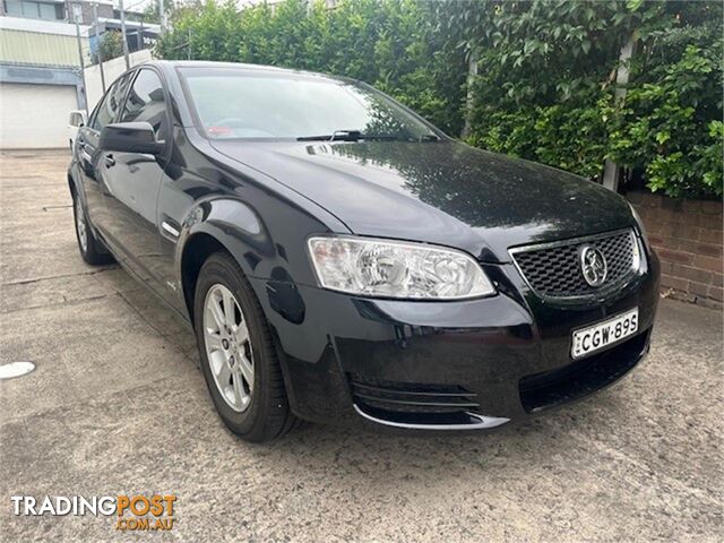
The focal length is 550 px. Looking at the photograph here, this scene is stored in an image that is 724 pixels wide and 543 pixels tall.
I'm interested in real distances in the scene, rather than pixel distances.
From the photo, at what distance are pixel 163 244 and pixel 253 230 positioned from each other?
0.86m

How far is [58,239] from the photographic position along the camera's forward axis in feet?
18.5

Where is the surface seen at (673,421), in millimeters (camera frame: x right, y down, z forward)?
(1343, 646, 2361)

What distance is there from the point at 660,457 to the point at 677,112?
2.29 meters

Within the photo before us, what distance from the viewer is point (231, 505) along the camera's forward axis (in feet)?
5.95

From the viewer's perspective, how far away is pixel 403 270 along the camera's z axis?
5.48ft

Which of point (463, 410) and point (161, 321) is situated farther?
point (161, 321)

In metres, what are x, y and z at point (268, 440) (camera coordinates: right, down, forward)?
(-0.35, 0.63, 2.03)

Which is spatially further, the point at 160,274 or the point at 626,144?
the point at 626,144

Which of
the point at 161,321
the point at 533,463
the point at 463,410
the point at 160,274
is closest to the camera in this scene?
the point at 463,410

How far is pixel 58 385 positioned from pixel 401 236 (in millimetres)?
1911

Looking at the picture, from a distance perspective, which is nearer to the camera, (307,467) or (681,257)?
(307,467)

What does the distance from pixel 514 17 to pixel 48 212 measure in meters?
6.26

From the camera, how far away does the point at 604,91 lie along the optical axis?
3.93 metres

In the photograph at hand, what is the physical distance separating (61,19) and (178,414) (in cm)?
3925

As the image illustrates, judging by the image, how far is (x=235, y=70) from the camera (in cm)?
304

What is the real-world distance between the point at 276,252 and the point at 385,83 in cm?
435

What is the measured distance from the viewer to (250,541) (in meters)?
1.67

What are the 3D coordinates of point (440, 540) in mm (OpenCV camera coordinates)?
(241, 823, 1680)

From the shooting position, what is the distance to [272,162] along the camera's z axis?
2.16 m

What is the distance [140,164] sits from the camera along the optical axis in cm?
284

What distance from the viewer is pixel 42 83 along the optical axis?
23469mm

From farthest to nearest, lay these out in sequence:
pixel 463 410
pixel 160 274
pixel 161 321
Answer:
pixel 161 321, pixel 160 274, pixel 463 410
